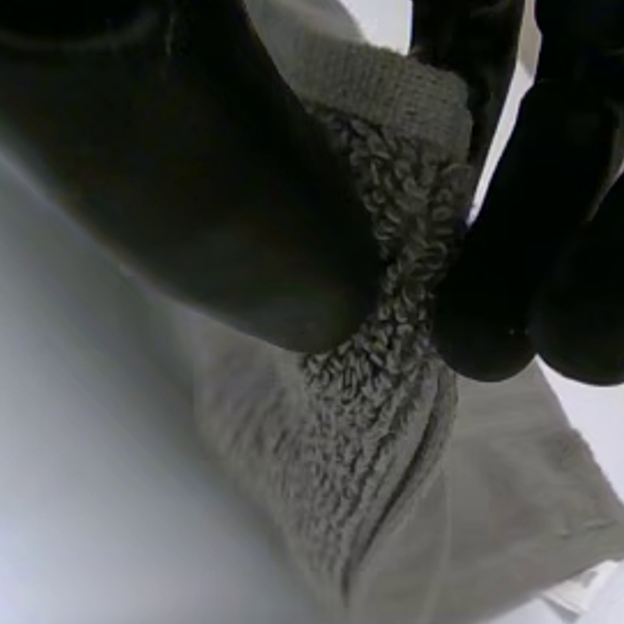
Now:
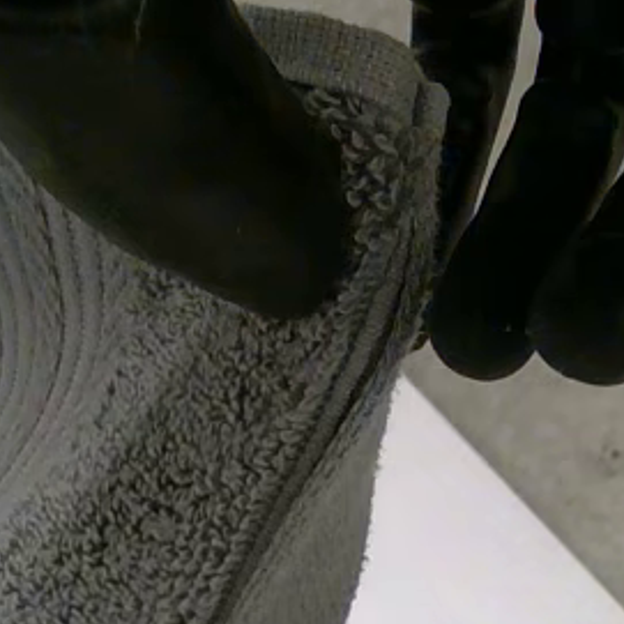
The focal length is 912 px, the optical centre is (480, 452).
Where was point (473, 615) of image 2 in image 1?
out of view
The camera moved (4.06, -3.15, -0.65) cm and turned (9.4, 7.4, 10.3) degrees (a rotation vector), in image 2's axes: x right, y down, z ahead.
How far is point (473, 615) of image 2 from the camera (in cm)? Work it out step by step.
Same point in image 1: out of view, so can't triangulate
Depth ≈ 56.8 cm
